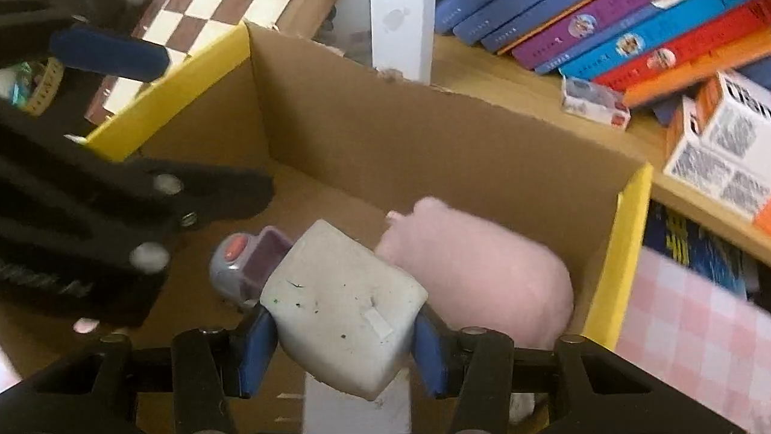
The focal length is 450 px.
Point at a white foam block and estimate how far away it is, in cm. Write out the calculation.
Position in the image: (343, 309)
Opposite edges: (275, 270), (404, 353)
Size in the image = sqrt((404 - 275)^2 + (353 - 270)^2) = 153 px
True size: about 4.7 cm
Depth = focal length * true size / size in the image = 450 * 4.7 / 153 = 13.8 cm
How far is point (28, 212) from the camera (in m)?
0.071
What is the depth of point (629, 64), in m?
0.276
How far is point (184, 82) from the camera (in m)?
0.231
